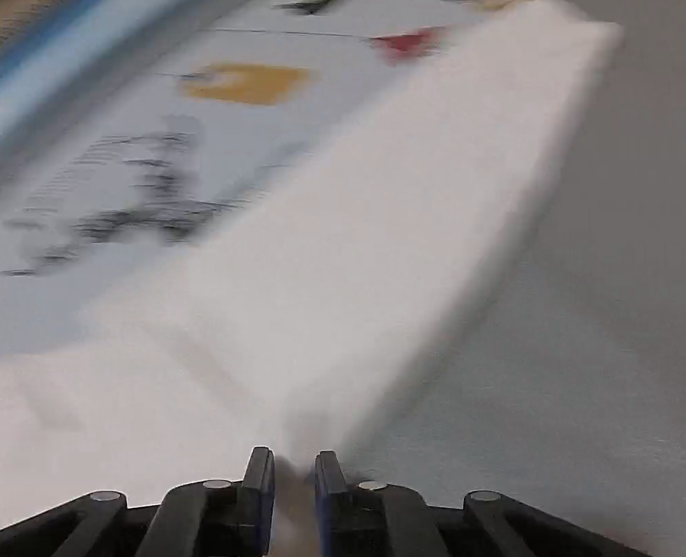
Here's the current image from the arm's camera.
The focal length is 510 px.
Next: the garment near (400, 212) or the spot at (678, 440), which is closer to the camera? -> the spot at (678, 440)
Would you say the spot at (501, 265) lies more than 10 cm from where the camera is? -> yep
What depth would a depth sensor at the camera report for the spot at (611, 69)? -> 38.1 cm
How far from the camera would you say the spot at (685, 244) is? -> 25.0 cm
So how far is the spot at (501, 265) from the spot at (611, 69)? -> 26.8 cm
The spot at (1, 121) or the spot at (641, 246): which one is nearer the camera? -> the spot at (641, 246)
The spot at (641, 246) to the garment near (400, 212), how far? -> 14.3 cm
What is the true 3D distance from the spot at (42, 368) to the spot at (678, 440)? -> 34.5 cm
